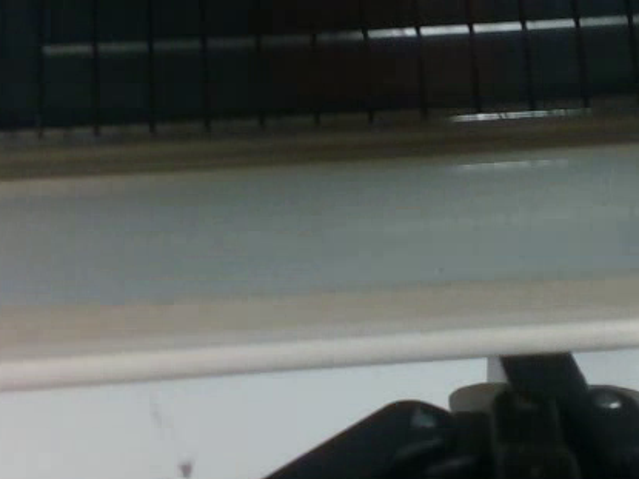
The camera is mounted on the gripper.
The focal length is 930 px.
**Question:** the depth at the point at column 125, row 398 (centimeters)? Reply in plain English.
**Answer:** The point at column 125, row 398 appears at a camera distance of 42.3 centimeters.

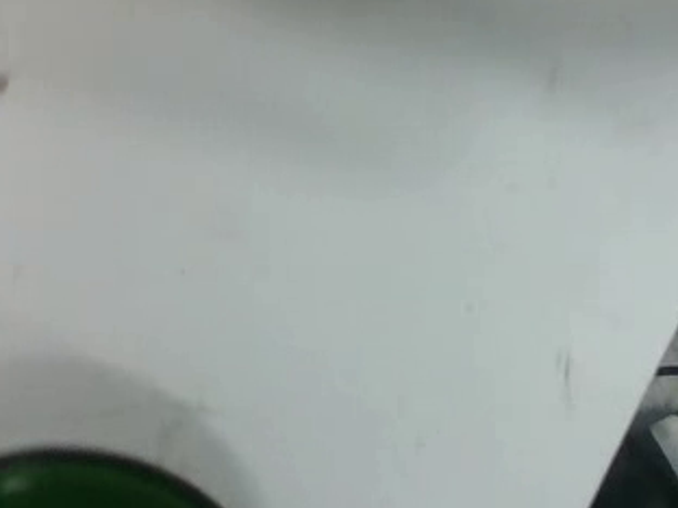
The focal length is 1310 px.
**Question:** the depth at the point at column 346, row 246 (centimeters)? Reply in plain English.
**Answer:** The point at column 346, row 246 appears at a camera distance of 51.1 centimeters.

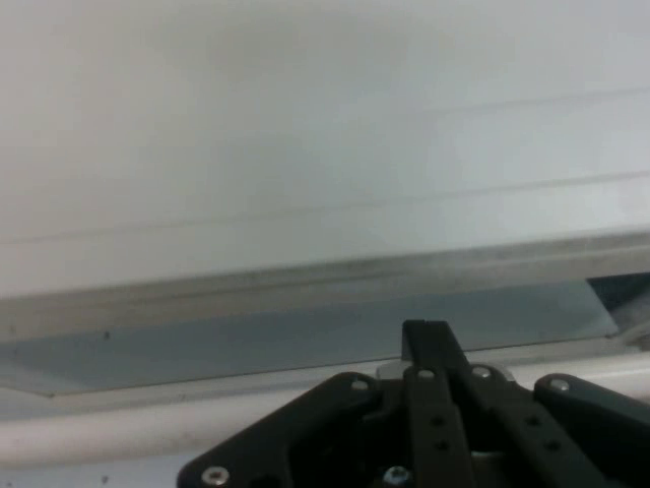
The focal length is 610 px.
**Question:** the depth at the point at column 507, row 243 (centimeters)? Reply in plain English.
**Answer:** The point at column 507, row 243 appears at a camera distance of 20.9 centimeters.

